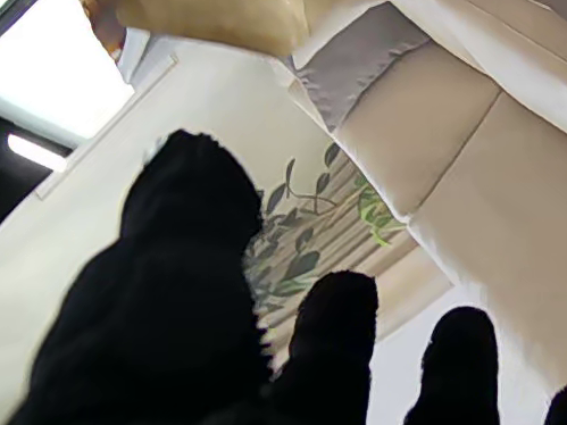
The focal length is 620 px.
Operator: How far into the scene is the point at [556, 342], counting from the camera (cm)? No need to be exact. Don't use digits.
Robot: Fifty-three centimetres.
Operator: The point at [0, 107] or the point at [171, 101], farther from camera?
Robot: The point at [0, 107].
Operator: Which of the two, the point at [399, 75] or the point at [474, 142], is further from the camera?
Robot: The point at [399, 75].
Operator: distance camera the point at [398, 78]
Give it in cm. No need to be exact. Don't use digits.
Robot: Eighty-seven centimetres.
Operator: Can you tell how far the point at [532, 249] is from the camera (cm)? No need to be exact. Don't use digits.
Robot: Fifty-nine centimetres.
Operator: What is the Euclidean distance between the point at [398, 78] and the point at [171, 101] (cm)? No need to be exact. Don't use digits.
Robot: Fifty-four centimetres.
